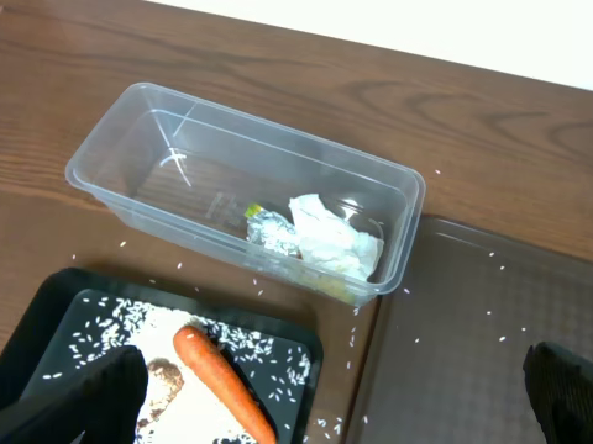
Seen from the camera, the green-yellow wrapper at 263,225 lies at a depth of 43.6 cm.
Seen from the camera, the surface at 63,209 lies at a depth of 47.8 cm.
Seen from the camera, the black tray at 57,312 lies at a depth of 41.3 cm.
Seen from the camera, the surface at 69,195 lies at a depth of 48.5 cm.
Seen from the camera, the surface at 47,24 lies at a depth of 61.1 cm.
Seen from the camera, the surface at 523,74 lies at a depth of 57.5 cm.
